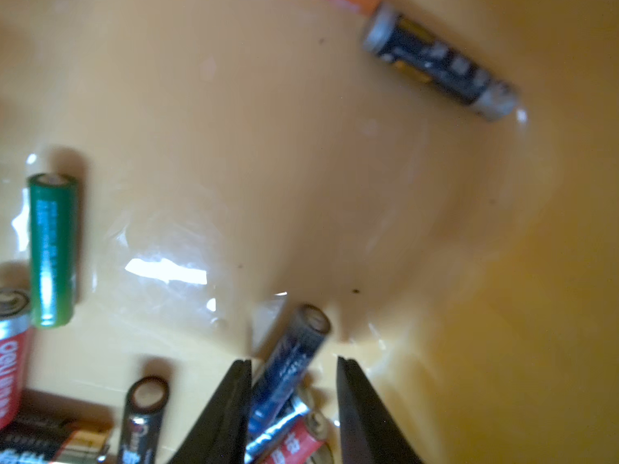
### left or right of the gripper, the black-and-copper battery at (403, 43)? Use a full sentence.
Measured against the claw, the black-and-copper battery at (403, 43) lies right.

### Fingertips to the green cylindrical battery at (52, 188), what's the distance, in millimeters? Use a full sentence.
The gap from the gripper tips to the green cylindrical battery at (52, 188) is around 87 millimetres.

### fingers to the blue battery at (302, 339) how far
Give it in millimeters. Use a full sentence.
The separation between the fingertips and the blue battery at (302, 339) measures 17 millimetres.

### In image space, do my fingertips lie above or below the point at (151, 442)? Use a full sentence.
In the image, the fingertips are above the point at (151, 442).

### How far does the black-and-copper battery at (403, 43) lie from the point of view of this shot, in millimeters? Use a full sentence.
The photo places the black-and-copper battery at (403, 43) at a depth of 63 millimetres.

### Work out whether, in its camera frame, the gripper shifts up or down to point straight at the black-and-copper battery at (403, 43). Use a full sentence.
In the wrist camera frame, the gripper points at the black-and-copper battery at (403, 43) by going up.

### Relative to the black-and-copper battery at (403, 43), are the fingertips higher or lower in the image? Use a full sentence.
In the image, the fingertips appear lower than the black-and-copper battery at (403, 43).

